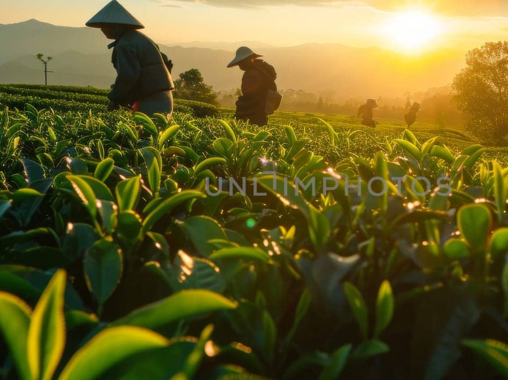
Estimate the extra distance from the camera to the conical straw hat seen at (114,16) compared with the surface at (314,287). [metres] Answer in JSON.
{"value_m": 3.58}

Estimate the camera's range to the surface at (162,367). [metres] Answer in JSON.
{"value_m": 1.14}

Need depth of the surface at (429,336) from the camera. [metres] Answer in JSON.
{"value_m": 1.25}

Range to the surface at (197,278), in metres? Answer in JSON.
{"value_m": 1.29}

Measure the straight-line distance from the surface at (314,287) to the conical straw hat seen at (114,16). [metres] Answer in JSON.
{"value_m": 4.26}

